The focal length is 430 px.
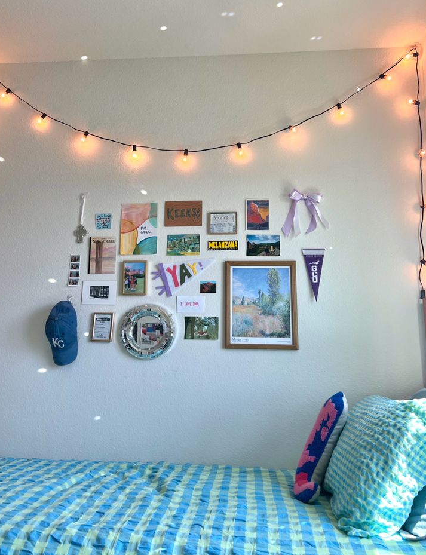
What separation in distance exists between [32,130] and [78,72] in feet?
1.37

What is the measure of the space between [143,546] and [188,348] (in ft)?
3.29

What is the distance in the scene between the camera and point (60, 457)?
216cm

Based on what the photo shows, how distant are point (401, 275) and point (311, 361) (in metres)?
0.61

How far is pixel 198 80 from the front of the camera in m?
2.36

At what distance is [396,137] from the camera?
86.3 inches

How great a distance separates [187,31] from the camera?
2192 mm

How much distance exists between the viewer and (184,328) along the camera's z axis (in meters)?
2.17

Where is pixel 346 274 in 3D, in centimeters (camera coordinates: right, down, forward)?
(66, -1, 213)

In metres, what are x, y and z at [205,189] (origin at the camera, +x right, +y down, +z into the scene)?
(-0.04, -0.46, 2.27)

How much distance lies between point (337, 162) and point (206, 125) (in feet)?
2.35

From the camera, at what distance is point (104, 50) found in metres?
2.36

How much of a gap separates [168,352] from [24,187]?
122 cm

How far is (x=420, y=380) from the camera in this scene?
6.61 ft

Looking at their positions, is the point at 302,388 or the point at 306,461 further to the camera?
the point at 302,388

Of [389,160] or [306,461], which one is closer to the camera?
[306,461]

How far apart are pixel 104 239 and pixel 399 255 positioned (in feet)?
4.91

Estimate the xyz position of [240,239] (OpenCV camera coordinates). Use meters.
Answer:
(0.14, -0.19, 2.20)

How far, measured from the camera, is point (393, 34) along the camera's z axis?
7.09ft

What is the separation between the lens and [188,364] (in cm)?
215

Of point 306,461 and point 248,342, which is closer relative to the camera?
point 306,461
